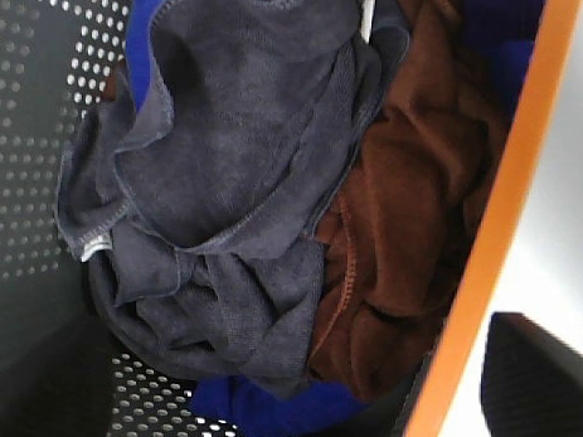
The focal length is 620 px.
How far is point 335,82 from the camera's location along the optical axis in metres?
0.313

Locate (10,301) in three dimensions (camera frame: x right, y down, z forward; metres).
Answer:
(-0.168, 0.050, 0.378)

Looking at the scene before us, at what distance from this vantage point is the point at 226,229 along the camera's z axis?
12.73 inches

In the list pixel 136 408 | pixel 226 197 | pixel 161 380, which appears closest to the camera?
pixel 226 197

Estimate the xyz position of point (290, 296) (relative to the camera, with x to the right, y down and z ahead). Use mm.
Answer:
(-1, 43, 343)

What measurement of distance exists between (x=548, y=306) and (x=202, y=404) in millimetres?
212

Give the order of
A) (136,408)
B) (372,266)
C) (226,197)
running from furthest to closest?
(136,408) → (226,197) → (372,266)

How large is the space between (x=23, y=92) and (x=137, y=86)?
6.2 centimetres

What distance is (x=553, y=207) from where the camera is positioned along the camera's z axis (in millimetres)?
361

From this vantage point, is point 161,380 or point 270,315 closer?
point 270,315

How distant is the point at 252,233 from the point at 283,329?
54 mm

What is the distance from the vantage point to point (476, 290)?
19.0 centimetres

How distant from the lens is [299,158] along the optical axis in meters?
0.322

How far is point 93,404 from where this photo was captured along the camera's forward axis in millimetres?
111

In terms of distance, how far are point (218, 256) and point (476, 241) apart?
19.7cm

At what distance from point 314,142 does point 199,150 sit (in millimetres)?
67

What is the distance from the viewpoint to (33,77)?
0.348 metres

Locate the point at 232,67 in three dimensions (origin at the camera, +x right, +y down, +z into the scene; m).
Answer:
(-0.031, -0.080, 0.325)

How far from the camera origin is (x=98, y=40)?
382 millimetres

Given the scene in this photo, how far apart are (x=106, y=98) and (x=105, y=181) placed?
0.183 feet

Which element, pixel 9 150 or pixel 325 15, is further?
pixel 9 150

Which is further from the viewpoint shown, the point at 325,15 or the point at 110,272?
the point at 110,272

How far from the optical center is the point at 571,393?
8.9 cm
